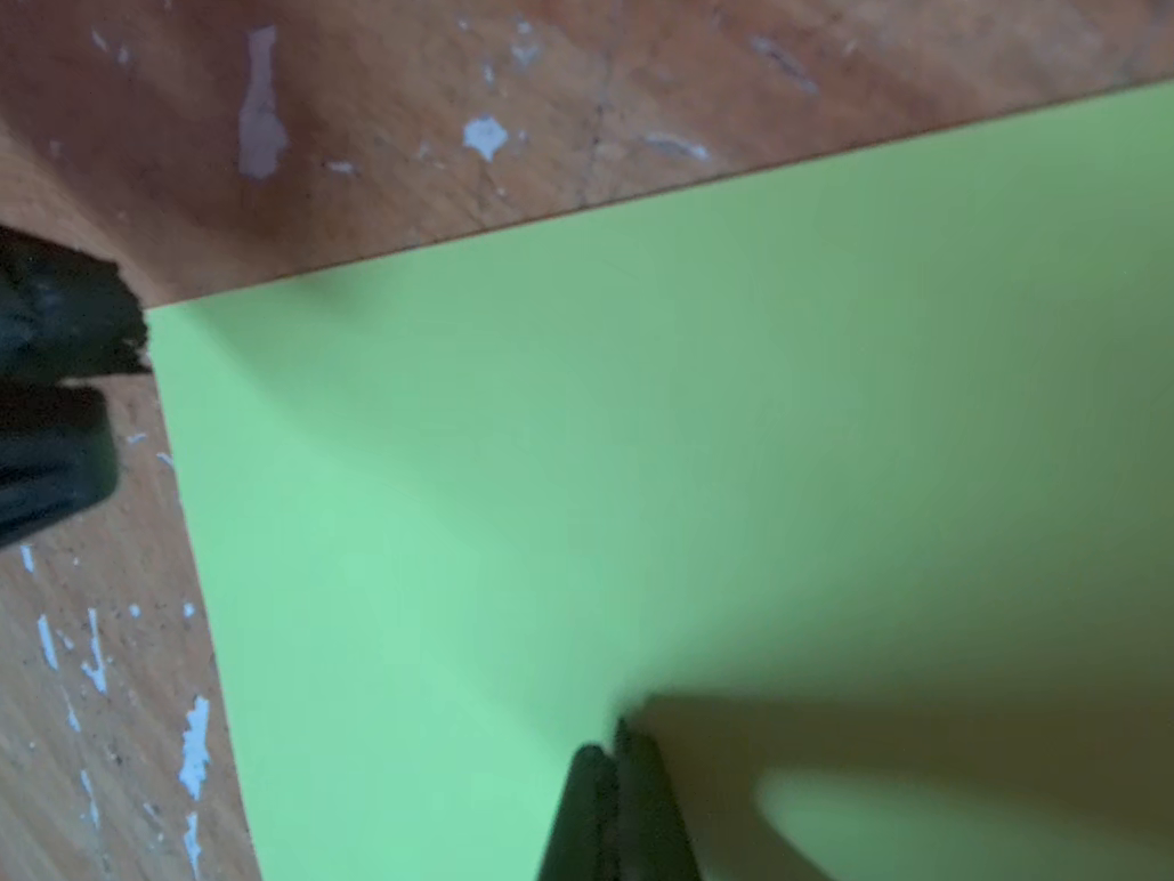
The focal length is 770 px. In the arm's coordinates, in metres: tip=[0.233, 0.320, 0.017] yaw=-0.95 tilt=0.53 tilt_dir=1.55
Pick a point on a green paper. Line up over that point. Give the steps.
Green paper: pixel (833, 460)
Where the gripper would land: (632, 769)
Offset right in the picture ≈ 0.023 m
Offset up in the picture ≈ 0.041 m
Picture right, in the arm's axes = (cos(yaw), sin(yaw)) = (cos(-0.95), sin(-0.95)) = (0.582, -0.813)
Picture up, in the arm's axes = (-sin(yaw), cos(yaw)) = (0.813, 0.582)
Move = offset right · picture right + offset up · picture up = 0.023 · (0.582, -0.813) + 0.041 · (0.813, 0.582) = (0.047, 0.005) m
Goal = tip + move = (0.233, 0.320) + (0.047, 0.005) = (0.280, 0.325) m
Distance to move = √(0.047² + 0.005²) = 0.047 m
Lined up before moving (within 0.02 m)? 0.047 ≥ 0.02, so no
